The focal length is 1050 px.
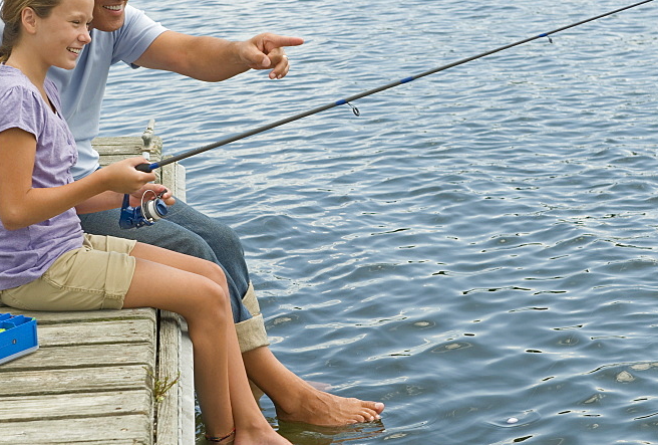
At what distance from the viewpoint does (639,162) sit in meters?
6.62

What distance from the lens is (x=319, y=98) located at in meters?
8.58

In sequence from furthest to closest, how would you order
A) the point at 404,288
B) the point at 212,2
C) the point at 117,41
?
the point at 212,2
the point at 404,288
the point at 117,41

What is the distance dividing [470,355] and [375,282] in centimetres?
89

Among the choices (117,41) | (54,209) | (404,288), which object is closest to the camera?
(54,209)

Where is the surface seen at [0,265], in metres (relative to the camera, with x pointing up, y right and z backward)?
(-0.13, -0.98, -3.13)

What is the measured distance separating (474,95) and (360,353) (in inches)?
173

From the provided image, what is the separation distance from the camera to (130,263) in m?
3.21

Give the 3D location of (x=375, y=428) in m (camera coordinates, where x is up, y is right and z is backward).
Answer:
(-0.77, 0.18, -3.95)

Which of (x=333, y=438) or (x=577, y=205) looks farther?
(x=577, y=205)

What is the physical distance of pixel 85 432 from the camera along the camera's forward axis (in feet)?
8.46

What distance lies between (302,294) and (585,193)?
6.53 feet

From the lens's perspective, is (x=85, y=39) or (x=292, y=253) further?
(x=292, y=253)

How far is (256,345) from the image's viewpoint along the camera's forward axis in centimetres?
364

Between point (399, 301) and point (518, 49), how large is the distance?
18.5 feet

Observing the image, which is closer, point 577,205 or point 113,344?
point 113,344

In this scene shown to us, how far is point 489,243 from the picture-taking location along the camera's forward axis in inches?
221

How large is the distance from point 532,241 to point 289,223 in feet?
4.66

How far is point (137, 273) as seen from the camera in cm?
320

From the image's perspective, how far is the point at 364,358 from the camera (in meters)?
4.54

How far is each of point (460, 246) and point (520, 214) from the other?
1.75 ft

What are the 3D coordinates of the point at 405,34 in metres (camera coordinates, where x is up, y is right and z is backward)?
(1.88, 0.77, -10.57)

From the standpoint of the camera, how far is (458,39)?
10.2m
